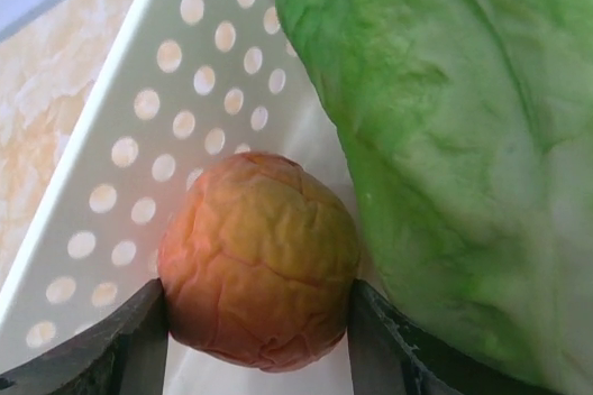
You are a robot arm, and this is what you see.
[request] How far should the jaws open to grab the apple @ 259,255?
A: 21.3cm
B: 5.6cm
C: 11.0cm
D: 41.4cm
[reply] B
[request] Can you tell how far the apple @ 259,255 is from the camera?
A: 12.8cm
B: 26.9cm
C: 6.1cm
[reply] A
